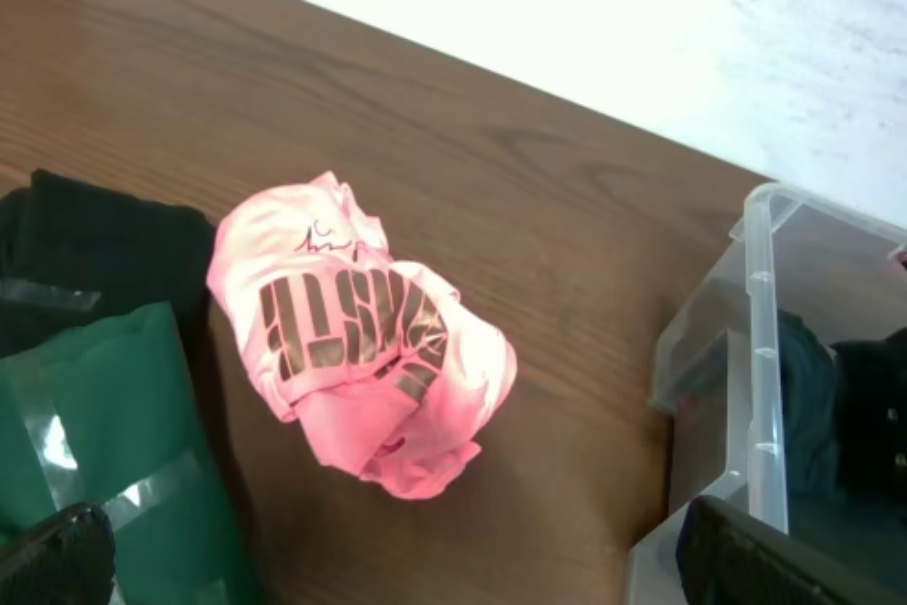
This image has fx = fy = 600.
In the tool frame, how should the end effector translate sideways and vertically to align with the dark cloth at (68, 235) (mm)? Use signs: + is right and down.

-177, 32

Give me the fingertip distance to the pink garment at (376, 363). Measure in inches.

9

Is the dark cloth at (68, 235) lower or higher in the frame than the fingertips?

higher

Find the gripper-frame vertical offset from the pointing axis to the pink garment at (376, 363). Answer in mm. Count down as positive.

90

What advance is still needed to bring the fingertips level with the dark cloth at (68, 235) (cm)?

25

